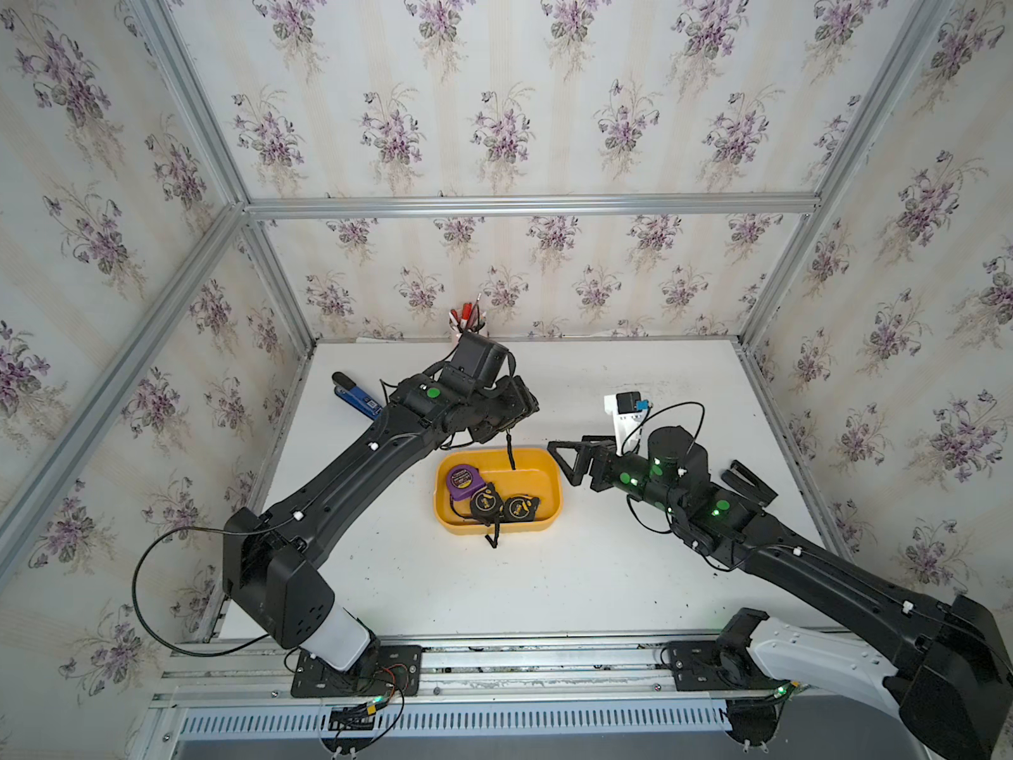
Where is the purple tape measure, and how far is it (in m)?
(461, 479), 0.934 m
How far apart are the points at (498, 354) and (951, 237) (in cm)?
73.9
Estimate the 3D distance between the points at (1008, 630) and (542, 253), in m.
0.999
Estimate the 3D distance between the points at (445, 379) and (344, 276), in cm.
66.5
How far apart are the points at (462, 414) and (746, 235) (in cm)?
85.8
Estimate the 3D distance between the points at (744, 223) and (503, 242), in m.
0.541
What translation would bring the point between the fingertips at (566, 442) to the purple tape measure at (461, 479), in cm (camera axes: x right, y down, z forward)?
-19.0, 9.9, 18.4
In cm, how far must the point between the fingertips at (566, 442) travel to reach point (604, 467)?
10.8
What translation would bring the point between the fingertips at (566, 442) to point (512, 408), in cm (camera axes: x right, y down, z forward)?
-8.7, -5.9, -6.1
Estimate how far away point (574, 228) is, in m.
1.046
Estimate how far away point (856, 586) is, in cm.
46.2
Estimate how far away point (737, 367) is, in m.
1.193
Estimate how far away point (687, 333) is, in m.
1.270
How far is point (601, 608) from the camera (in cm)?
82.0
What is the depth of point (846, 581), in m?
0.469
